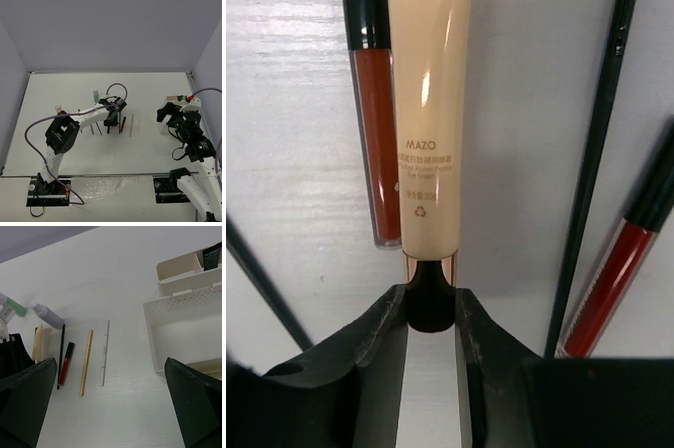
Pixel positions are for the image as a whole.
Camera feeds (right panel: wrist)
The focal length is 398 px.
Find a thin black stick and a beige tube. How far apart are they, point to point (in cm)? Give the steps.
Thin black stick: pixel (593, 162), depth ≈ 13.8 cm
Beige tube: pixel (431, 132), depth ≈ 10.7 cm
Offset in the image plane ≈ 5.5 cm
Depth offset = 13.8 - 10.7 = 3.1 cm
Distance = √(offset in the image plane² + depth offset²) = √(5.5² + 3.1²) = 6.3 cm
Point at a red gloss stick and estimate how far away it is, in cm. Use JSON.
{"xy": [375, 142], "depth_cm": 12.8}
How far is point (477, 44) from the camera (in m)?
0.124
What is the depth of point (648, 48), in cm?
12.4
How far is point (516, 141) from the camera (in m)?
0.137
